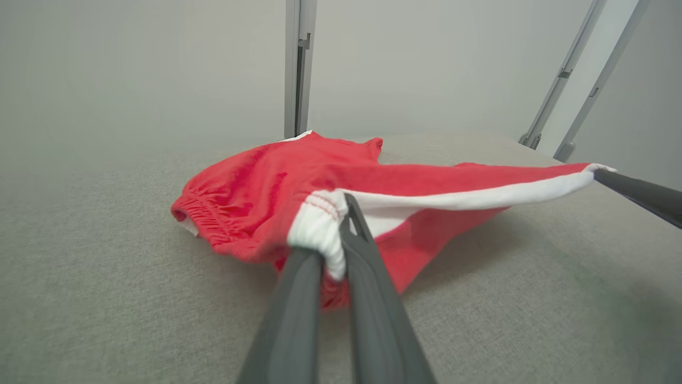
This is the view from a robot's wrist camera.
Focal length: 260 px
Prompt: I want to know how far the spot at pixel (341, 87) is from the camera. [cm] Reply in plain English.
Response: The spot at pixel (341, 87) lies at roughly 69.0 cm from the camera.

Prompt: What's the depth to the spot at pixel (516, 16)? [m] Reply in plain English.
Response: Seen from the camera, the spot at pixel (516, 16) lies at a depth of 0.775 m.

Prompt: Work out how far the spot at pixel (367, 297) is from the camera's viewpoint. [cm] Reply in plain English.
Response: The spot at pixel (367, 297) is at a depth of 6.3 cm.

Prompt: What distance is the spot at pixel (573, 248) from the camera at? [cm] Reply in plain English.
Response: The distance from the camera to the spot at pixel (573, 248) is 27.4 cm.

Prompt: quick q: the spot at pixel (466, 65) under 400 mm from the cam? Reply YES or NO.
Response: NO

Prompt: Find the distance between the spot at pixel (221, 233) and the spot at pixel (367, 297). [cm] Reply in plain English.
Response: The spot at pixel (221, 233) and the spot at pixel (367, 297) are 15.0 cm apart.

